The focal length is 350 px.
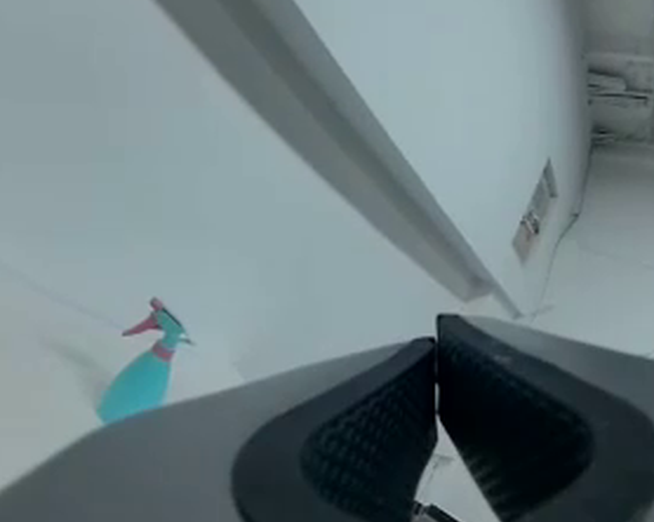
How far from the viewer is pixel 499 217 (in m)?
1.375

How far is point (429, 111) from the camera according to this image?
2.762 ft

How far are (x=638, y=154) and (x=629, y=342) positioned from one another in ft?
4.744

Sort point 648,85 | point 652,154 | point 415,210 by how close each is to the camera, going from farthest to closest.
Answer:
point 652,154, point 648,85, point 415,210

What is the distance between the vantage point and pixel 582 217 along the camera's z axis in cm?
213.3

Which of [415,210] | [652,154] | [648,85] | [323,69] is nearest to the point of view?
[323,69]

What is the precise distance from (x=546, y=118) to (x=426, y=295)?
1.031m

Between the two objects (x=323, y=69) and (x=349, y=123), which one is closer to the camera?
(x=323, y=69)

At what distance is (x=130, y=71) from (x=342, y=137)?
528 mm

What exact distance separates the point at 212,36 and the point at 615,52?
2.189m

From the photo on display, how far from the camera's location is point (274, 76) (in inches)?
28.56

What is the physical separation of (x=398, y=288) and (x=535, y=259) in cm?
111.7

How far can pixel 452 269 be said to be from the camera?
159.0 cm

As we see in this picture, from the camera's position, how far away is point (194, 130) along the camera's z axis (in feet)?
2.247

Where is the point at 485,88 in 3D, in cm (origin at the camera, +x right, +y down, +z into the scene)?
(50.2, -54.6, 96.8)

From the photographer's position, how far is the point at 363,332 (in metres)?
1.310

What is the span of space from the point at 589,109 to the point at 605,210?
30.22 inches

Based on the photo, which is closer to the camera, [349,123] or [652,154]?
[349,123]

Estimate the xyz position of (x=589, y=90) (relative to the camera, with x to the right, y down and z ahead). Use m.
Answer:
(1.740, -1.068, 1.747)

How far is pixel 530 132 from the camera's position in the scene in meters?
1.317

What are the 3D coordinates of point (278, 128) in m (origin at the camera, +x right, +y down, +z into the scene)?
(-0.120, -0.296, 0.793)

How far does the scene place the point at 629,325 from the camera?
1752 millimetres

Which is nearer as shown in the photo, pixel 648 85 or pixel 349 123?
pixel 349 123
